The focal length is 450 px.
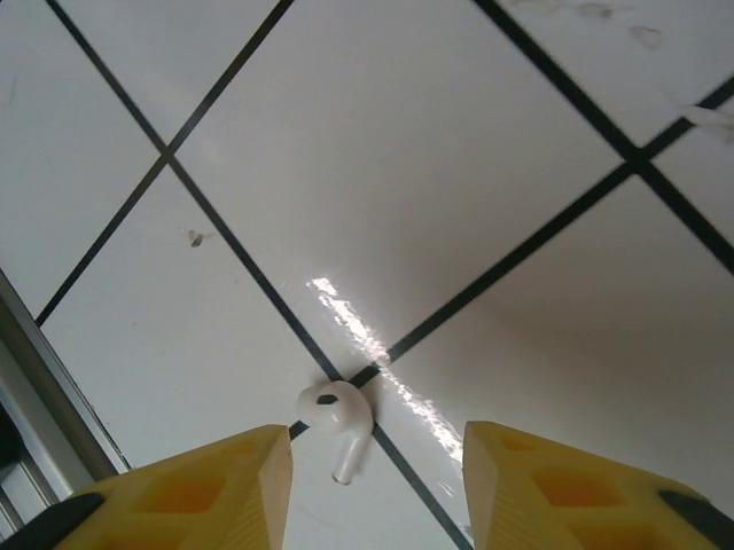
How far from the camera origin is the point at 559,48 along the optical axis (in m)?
0.11

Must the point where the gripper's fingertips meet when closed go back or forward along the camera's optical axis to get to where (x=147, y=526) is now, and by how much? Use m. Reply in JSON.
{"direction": "back", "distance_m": 0.035}

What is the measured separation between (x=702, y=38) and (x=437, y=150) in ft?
0.20

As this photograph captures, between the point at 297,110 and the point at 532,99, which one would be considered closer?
the point at 532,99

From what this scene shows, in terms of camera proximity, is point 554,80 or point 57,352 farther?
point 57,352

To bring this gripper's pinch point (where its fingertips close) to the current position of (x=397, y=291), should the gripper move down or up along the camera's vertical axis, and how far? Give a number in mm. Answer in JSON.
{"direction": "up", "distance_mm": 31}

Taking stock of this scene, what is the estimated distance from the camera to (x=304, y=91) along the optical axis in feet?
0.44

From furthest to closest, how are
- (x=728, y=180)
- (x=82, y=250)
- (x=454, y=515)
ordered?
(x=82, y=250)
(x=454, y=515)
(x=728, y=180)

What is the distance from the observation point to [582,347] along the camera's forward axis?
0.11 metres

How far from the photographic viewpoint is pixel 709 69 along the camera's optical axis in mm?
99

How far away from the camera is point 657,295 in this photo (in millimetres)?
107

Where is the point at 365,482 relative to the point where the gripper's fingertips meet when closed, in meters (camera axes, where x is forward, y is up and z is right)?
(0.048, -0.029, -0.003)

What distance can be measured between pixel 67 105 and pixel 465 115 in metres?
0.15

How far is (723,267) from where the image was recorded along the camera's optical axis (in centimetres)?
10.2

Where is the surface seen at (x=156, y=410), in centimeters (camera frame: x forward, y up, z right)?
(16.9, -4.9, -7.9)

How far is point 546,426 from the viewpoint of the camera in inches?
4.71

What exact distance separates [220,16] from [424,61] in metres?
0.07

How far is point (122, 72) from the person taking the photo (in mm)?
156

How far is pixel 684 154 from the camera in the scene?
0.10 meters

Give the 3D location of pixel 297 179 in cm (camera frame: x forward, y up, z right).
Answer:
(13.7, 3.0, -2.1)

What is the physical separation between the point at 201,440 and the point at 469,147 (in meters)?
0.13

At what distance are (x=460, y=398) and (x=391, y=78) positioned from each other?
3.57 inches

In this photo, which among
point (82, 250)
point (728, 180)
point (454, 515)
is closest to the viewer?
point (728, 180)

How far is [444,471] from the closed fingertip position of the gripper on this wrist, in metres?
0.05

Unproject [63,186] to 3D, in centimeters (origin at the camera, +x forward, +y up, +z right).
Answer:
(17.3, 3.6, -11.7)

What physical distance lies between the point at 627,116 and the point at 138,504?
0.12 meters
